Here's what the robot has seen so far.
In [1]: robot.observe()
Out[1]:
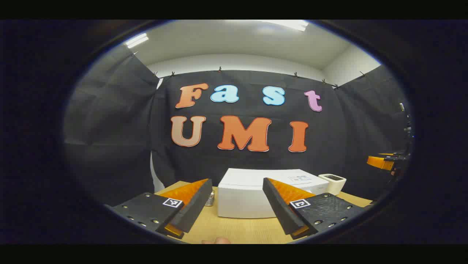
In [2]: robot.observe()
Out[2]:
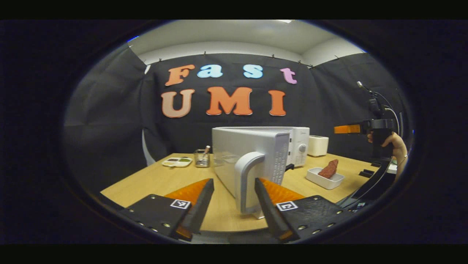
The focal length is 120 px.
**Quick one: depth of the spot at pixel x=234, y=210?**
Roughly 25.1 cm.

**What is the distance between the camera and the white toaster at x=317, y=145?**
Depth: 63.0 cm.

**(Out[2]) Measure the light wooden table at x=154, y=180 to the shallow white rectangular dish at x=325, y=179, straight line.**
About 66.2 cm apart.

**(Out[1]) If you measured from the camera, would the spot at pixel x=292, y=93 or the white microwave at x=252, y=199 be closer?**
That would be the white microwave at x=252, y=199.

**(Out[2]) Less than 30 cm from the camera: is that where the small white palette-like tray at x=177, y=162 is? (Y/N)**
N.

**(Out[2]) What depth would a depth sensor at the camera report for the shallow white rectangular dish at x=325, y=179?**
I'd estimate 27.8 cm.

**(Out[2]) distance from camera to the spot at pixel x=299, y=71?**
I'd estimate 102.4 cm.

